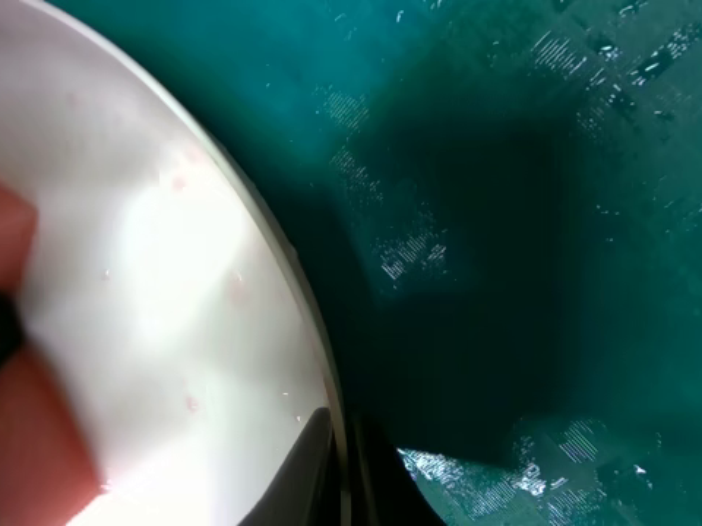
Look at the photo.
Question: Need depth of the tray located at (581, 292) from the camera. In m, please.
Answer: Approx. 0.083 m

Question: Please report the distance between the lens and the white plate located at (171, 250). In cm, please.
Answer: Approx. 10.1 cm

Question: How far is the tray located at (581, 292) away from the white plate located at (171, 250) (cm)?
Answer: Approx. 8.1 cm

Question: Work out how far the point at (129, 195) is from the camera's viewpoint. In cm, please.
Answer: Approx. 10.1 cm

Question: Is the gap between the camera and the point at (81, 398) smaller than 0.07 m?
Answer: No

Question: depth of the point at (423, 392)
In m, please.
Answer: Approx. 0.095 m

